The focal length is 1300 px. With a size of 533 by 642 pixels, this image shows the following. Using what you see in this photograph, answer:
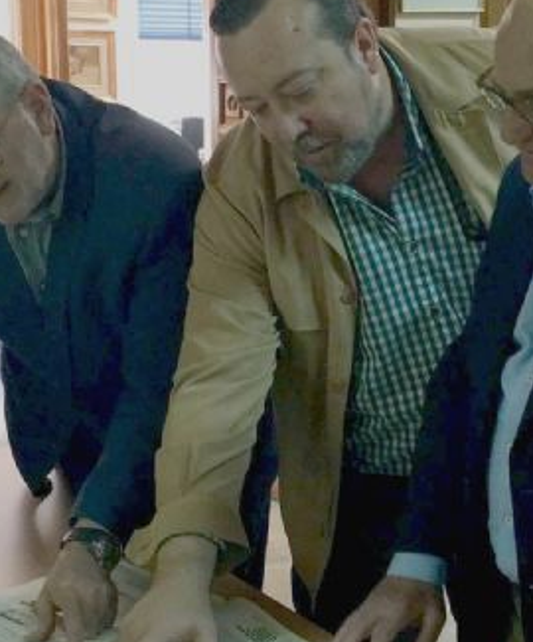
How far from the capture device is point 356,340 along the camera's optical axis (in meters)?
1.75

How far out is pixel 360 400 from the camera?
1.79 m

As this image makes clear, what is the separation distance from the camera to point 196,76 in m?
9.12

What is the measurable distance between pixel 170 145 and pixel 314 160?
0.26 m

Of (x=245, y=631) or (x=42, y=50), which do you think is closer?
(x=245, y=631)

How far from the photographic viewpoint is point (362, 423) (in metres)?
1.82

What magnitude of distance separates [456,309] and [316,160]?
288 mm

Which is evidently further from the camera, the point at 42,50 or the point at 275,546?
the point at 42,50

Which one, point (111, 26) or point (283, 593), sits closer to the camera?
point (283, 593)

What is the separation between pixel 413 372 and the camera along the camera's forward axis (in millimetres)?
1790

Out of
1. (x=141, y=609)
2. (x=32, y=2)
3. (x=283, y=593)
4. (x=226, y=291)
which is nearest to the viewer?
(x=141, y=609)

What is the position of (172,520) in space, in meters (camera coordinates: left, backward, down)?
(0.11, -1.52, 0.23)

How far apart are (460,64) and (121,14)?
7.10 m

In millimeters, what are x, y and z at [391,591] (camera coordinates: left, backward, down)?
(-141, -1457, 303)

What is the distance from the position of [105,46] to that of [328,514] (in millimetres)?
7201

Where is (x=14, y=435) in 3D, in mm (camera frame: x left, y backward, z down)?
(385, -2023, 175)

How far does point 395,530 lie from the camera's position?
188 cm

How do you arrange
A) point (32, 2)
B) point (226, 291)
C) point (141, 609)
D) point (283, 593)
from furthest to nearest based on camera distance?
point (32, 2) → point (283, 593) → point (226, 291) → point (141, 609)

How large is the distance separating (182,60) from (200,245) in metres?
7.48

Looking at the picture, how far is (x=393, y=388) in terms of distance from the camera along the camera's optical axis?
70.4 inches

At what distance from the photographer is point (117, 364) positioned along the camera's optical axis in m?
1.84

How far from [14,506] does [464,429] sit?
858mm

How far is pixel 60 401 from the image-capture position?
1.89 metres
